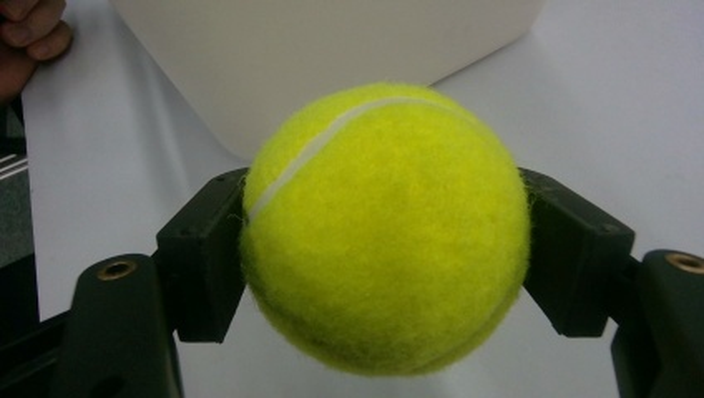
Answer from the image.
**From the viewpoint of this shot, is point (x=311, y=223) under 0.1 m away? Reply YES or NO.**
YES

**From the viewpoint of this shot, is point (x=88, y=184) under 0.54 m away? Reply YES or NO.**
YES

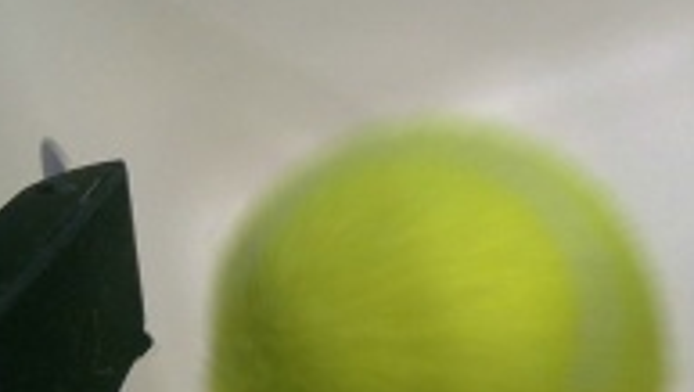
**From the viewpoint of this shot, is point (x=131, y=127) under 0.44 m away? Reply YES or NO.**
YES

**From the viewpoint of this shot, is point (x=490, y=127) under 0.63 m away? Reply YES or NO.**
YES

